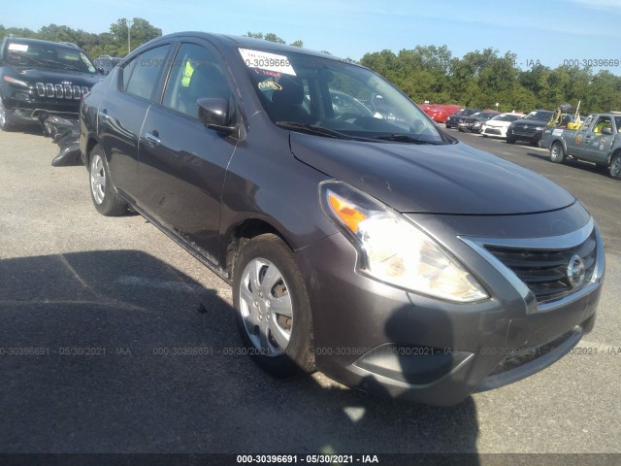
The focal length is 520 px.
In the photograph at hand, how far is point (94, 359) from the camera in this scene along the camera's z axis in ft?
9.28

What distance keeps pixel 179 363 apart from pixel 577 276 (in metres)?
2.09

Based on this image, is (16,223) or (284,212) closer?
(284,212)

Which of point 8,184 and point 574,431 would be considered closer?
point 574,431

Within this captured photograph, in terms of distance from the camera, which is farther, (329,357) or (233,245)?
(233,245)

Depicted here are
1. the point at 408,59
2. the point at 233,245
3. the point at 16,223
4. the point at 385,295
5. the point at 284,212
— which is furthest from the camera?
the point at 408,59

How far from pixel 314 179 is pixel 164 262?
2.20 m

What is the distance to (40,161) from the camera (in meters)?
7.71

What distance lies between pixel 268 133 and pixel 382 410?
5.16ft

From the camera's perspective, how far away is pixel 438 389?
2176 mm

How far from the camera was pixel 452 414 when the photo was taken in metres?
2.64

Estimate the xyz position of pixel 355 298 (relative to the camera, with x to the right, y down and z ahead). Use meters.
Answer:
(0.19, 0.27, 2.18)

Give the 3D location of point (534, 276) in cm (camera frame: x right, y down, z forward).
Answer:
(98, 19, 229)

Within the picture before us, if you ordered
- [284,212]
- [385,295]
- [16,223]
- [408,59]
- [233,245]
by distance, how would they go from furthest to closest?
[408,59] → [16,223] → [233,245] → [284,212] → [385,295]

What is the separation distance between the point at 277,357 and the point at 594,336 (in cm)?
237

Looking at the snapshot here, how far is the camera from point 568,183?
1125 centimetres

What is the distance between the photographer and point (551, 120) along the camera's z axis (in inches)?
865

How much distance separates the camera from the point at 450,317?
6.89 ft

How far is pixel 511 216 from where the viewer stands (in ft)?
7.88

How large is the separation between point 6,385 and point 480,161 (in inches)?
113

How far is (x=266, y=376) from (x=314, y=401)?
31 cm

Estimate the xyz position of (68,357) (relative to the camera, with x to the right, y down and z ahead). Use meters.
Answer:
(-1.31, 0.68, 2.82)

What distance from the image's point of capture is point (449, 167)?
2.85m
